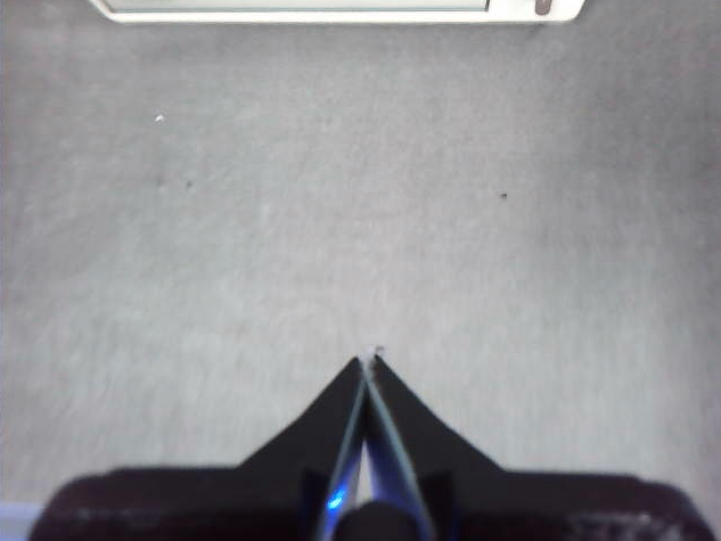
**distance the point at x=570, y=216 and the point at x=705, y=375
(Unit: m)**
My estimate is 0.146 m.

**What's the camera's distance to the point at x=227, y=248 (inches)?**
I'd say 16.1 in.

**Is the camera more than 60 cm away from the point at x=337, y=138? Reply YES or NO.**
NO

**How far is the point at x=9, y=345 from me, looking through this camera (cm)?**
The depth is 41.4 cm.

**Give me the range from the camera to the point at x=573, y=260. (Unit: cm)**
38.1 cm from the camera.

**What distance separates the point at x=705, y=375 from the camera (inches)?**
The camera is 14.2 in from the point at x=705, y=375.

